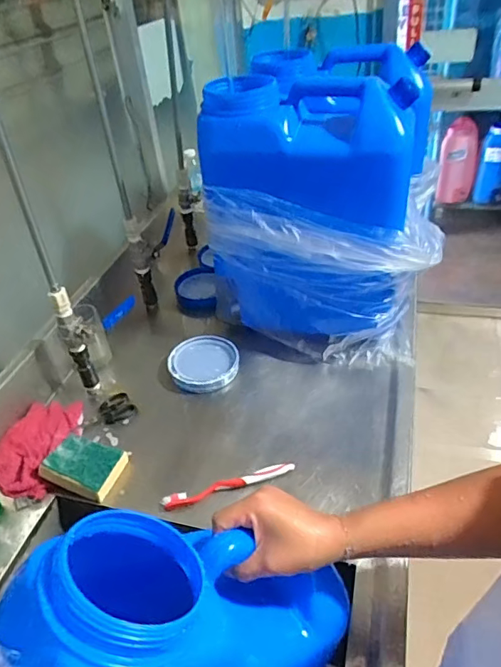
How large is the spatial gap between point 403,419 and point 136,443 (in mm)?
422

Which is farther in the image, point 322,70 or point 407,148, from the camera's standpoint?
point 322,70

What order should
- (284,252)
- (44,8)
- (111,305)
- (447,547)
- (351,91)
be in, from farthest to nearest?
(44,8) > (111,305) > (284,252) > (351,91) > (447,547)

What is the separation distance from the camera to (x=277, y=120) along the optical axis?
729mm

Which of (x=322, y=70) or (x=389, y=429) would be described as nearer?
(x=389, y=429)

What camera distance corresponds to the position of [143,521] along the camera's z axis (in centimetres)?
42.2

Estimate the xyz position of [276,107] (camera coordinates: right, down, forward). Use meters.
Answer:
(0.039, -0.335, 0.731)

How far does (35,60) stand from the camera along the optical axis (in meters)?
1.19

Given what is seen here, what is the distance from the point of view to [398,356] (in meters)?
0.86

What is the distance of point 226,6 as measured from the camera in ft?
5.26

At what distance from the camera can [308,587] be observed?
0.48m

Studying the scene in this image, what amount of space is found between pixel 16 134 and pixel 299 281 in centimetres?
69.2

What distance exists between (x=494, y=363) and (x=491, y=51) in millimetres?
1405

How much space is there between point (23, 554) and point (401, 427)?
0.56 meters

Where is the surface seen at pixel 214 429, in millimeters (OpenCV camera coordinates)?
(-58, 155, 795)

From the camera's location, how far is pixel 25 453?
28.61 inches

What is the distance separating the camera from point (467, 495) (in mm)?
448

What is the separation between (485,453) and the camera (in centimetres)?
263.1

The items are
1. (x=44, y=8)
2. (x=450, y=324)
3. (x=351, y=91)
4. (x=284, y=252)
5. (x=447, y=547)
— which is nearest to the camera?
(x=447, y=547)

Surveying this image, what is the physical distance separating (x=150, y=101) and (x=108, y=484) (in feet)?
2.92

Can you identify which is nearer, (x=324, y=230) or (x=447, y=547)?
(x=447, y=547)

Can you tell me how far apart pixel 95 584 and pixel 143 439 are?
34.2 cm

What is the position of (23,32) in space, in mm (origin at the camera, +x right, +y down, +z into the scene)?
(-492, -653, 1066)
